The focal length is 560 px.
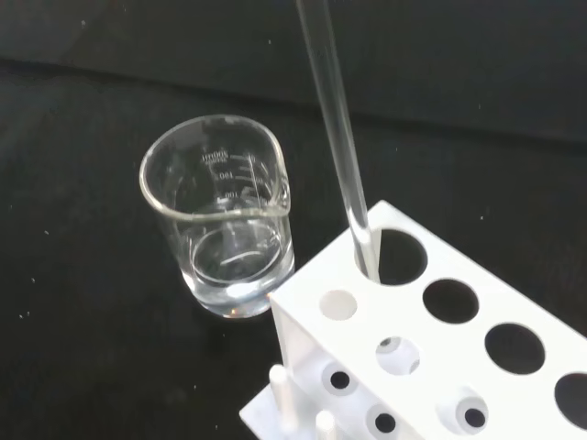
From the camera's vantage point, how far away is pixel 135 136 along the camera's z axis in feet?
1.388

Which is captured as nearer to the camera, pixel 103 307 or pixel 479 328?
pixel 479 328

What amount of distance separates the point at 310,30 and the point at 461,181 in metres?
0.242

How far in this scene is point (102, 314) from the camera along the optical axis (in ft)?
1.087

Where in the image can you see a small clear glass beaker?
(221, 225)

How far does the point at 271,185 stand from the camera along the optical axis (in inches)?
11.46

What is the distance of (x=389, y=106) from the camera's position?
423mm

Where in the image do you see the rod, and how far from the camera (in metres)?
(335, 128), 0.185 metres

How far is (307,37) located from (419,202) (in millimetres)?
223

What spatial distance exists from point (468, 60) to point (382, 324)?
30.3cm

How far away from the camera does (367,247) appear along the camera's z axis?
0.757 feet

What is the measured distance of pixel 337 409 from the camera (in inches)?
11.04

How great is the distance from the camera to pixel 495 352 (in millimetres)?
299

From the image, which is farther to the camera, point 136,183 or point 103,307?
point 136,183

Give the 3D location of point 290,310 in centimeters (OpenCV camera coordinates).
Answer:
(-0.2, 3.6, 22.5)

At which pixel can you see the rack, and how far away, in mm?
[440, 358], 208 mm

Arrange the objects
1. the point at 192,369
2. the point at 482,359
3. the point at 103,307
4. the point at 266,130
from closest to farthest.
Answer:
the point at 482,359 < the point at 266,130 < the point at 192,369 < the point at 103,307

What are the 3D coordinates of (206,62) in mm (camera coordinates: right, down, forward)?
(-75, -133, 472)

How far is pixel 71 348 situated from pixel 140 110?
0.655ft

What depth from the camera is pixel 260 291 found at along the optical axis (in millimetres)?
308
